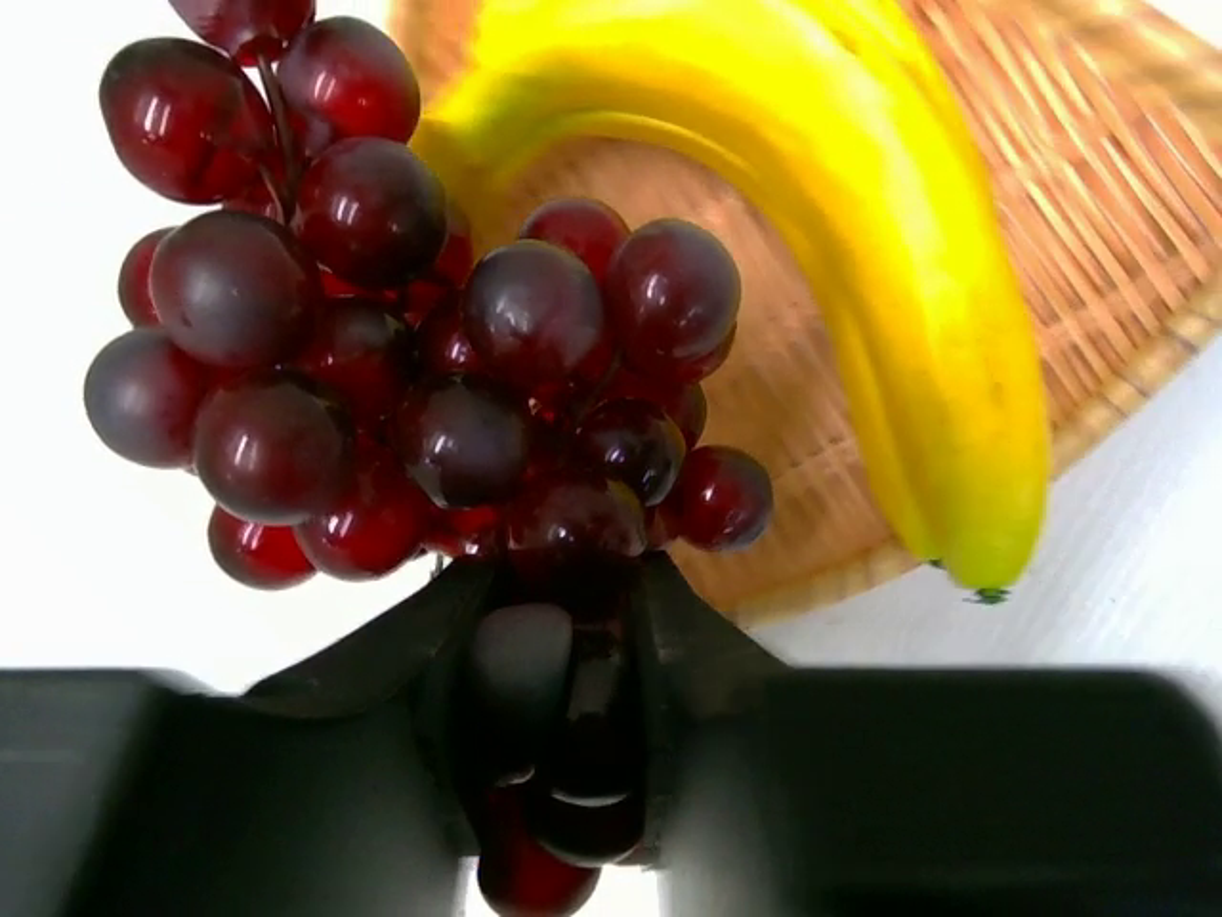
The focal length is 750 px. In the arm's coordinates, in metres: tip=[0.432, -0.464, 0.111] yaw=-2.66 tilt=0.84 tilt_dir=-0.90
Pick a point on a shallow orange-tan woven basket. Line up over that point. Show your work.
Shallow orange-tan woven basket: pixel (1093, 96)
Spot straight below the gripper: (569, 550)
Error right in the image ~ 0.110 m
Error up in the image ~ 0.100 m
Image right, in the arm's axes = (cos(yaw), sin(yaw)) = (cos(-2.66), sin(-2.66)) = (-0.886, -0.463)
Image up, in the arm's axes = (-sin(yaw), cos(yaw)) = (0.463, -0.886)
Move = error right * image right + error up * image up = 0.110 * (-0.886, -0.463) + 0.100 * (0.463, -0.886) = (-0.051, -0.140) m
Goal = tip + move = (0.432, -0.464) + (-0.051, -0.140) = (0.381, -0.604) m
Length of the move = sqrt((-0.051)**2 + (-0.140)**2) = 0.149 m
Lined up already (within 0.02 m)? 0.149 >= 0.02, so no
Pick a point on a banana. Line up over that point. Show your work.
Banana: pixel (821, 106)
Spot straight below the gripper: (569, 550)
Error right in the image ~ 0.047 m
Error up in the image ~ 0.085 m
Image right, in the arm's axes = (cos(yaw), sin(yaw)) = (cos(-2.66), sin(-2.66)) = (-0.886, -0.463)
Image up, in the arm's axes = (-sin(yaw), cos(yaw)) = (0.463, -0.886)
Move = error right * image right + error up * image up = 0.047 * (-0.886, -0.463) + 0.085 * (0.463, -0.886) = (-0.002, -0.097) m
Goal = tip + move = (0.432, -0.464) + (-0.002, -0.097) = (0.430, -0.561) m
Length of the move = sqrt((-0.002)**2 + (-0.097)**2) = 0.097 m
Lined up already (within 0.02 m)? 0.097 >= 0.02, so no
